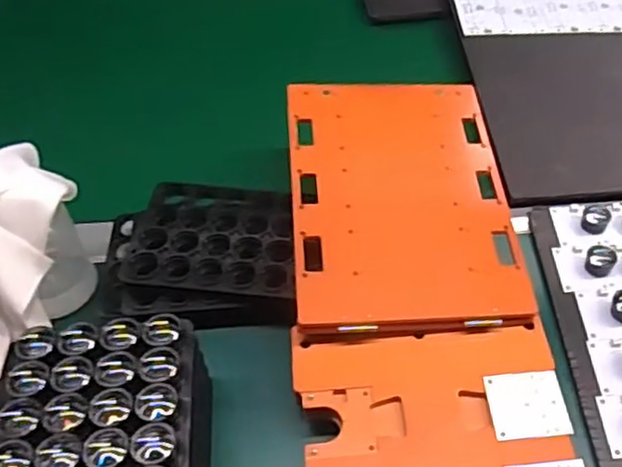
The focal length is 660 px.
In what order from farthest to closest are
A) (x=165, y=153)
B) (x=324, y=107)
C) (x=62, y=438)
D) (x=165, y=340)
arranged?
1. (x=165, y=153)
2. (x=324, y=107)
3. (x=165, y=340)
4. (x=62, y=438)

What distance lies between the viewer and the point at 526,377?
40.5cm

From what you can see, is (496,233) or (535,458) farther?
(496,233)

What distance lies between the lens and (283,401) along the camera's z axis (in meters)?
0.442

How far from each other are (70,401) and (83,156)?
702mm

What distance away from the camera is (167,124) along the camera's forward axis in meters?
0.956

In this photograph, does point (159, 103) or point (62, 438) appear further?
point (159, 103)

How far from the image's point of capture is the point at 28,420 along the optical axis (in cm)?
35.7

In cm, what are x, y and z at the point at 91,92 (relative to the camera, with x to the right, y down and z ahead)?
(-29.6, -19.1, 94.5)

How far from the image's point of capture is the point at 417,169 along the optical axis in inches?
19.89

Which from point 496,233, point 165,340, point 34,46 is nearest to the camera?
point 165,340

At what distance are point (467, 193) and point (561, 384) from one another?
6.26 inches

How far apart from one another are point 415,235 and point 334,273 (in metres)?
0.068

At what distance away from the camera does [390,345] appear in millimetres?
427

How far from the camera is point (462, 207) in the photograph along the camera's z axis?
1.572 feet

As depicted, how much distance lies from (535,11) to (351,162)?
350 millimetres

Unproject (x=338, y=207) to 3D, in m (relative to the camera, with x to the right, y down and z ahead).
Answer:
(0.021, -0.018, 0.477)

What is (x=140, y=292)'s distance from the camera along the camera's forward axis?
47.7 centimetres

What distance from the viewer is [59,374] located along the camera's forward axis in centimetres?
37.4

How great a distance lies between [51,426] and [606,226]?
1.388 ft

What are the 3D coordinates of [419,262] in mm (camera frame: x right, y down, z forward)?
(77, 21, 451)

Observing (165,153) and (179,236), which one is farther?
(165,153)

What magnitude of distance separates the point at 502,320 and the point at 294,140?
0.700 feet
